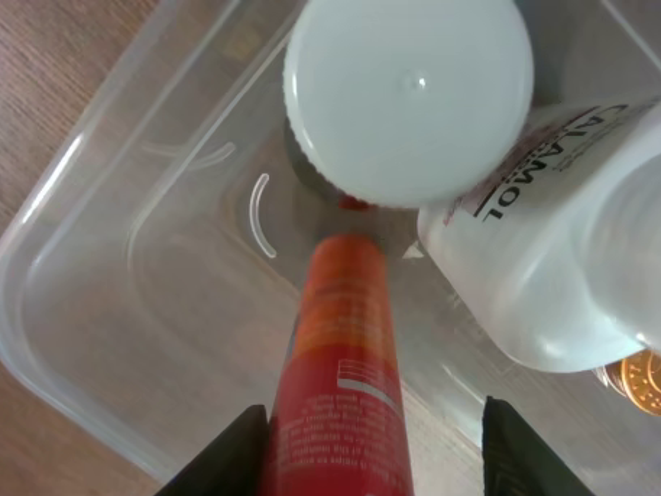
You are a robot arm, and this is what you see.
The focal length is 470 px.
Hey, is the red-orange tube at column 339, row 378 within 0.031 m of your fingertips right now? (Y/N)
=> Y
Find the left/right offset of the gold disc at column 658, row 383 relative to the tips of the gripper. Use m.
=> Probably 0.087 m right.
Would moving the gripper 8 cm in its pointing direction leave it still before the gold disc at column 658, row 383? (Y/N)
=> N
